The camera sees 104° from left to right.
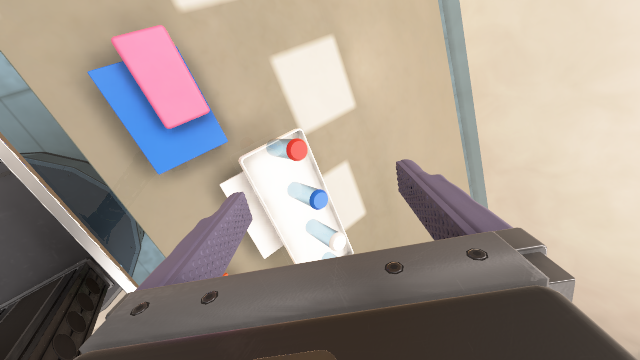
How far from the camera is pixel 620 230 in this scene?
5.689 ft

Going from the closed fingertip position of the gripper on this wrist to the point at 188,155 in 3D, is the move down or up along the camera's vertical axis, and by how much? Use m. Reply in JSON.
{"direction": "up", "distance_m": 0.048}

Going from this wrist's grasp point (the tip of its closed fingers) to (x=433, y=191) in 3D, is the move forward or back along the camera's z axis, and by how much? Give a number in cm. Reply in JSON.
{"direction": "back", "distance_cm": 6.2}

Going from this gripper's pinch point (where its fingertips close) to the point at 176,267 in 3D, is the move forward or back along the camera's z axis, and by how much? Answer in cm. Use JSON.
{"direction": "back", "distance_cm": 7.8}

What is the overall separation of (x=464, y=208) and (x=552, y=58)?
7.039 ft

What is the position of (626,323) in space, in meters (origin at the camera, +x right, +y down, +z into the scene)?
(2.425, 1.136, 2.008)

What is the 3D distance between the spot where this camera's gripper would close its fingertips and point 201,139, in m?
0.316

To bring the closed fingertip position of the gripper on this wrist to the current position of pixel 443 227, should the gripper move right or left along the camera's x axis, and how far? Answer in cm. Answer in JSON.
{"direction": "right", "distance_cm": 5.3}

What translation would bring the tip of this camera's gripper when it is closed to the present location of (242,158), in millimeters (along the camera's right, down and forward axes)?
(-131, -45, 242)

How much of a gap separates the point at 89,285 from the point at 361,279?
103.1 cm

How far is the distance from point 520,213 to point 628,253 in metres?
0.642

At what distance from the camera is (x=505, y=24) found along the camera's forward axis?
1658mm

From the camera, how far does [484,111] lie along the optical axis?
2038 millimetres

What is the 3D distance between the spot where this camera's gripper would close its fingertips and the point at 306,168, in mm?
332

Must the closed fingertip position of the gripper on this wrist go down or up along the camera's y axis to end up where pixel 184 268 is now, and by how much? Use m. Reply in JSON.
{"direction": "down", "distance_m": 0.029}

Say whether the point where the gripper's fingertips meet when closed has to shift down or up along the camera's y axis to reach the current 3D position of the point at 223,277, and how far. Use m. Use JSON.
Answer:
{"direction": "down", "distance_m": 0.021}

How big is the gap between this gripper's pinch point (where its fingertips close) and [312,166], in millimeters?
336

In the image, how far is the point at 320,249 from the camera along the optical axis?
56.3 centimetres

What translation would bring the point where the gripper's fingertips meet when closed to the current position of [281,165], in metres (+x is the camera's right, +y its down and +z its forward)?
(-0.074, -0.036, 0.299)

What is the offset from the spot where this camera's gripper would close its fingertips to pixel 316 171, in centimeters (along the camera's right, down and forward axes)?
(-0.8, -2.6, 33.3)
